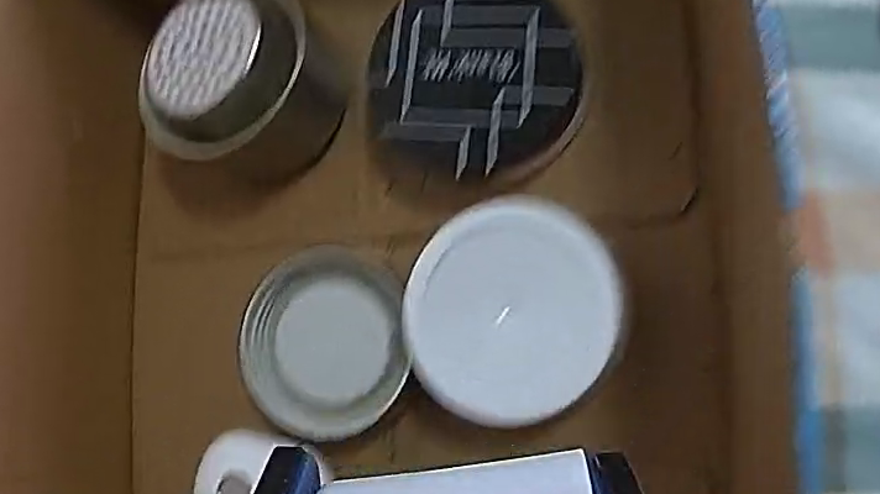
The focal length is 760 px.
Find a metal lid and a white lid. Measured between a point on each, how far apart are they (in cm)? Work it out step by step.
Metal lid: pixel (325, 364), depth: about 26.5 cm
White lid: pixel (517, 292), depth: about 23.1 cm
Offset in the image plane: about 6.9 cm
Depth offset = 26.5 - 23.1 = 3.4 cm
Straight-line distance = sqrt(offset in the image plane^2 + depth offset^2) = sqrt(6.9^2 + 3.4^2) = 7.7 cm
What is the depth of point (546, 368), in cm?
22.6
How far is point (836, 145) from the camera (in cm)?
24.5
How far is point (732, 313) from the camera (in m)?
0.226
